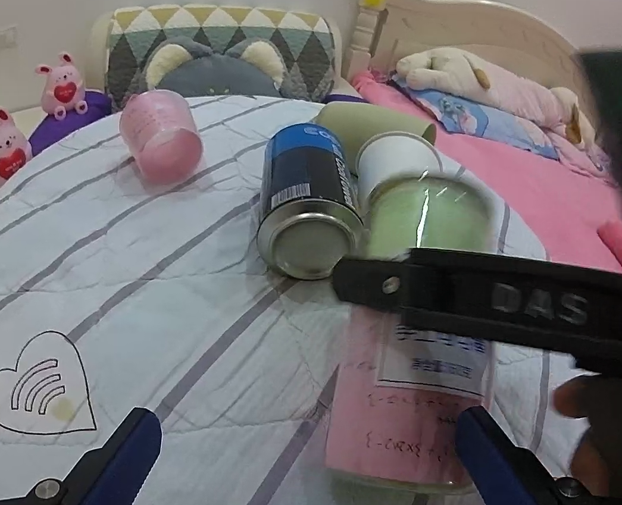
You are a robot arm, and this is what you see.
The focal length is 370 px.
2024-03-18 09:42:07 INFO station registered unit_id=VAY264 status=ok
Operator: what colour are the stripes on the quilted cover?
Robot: grey
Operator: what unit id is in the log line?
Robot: VAY264
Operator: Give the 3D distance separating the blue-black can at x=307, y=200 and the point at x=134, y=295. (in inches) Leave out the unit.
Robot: 4.4
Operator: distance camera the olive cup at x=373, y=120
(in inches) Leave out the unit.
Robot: 12.2
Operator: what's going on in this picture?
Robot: a gripper is reaching around a bottle on a quilted, striped surface, with a few cups and a can nearby and a bed with a stuffed animal behind.
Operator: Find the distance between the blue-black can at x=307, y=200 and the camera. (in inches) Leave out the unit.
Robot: 7.8
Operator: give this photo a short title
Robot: gripper at work in a bedroom
